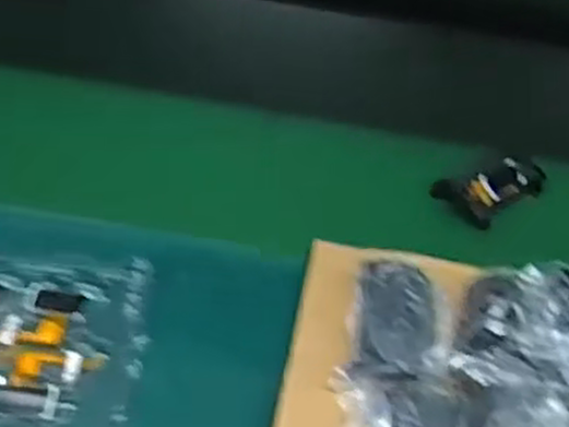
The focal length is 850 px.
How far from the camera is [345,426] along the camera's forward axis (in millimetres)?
440

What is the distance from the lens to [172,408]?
0.438m

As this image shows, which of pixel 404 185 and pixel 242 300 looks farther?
pixel 404 185

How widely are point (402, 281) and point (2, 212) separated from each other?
9.36 inches

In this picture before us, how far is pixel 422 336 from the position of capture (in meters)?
0.455

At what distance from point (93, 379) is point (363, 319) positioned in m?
0.144

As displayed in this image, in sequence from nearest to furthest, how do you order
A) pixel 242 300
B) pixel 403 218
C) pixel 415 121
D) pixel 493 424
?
pixel 493 424 < pixel 242 300 < pixel 403 218 < pixel 415 121

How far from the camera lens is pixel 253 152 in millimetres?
598

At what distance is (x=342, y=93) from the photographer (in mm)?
1156

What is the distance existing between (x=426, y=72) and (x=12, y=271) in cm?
78.0

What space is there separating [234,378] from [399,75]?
0.769 meters

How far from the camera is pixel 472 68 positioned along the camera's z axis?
1139 mm

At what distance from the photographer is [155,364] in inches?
17.78

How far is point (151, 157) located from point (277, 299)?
17.8cm

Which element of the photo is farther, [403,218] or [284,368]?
[403,218]

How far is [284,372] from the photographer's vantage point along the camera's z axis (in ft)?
1.507

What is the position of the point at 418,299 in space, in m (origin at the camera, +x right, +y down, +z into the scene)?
(0.074, 0.047, 0.471)

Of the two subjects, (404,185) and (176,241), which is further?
(404,185)

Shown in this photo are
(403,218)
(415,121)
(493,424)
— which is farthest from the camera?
(415,121)

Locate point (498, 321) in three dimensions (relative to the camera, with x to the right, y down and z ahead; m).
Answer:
(0.116, 0.058, 0.463)

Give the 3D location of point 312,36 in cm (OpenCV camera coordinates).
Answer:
(3.8, -23.7, 111.7)

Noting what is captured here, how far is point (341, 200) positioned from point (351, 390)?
16.8cm

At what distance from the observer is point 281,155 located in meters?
0.595
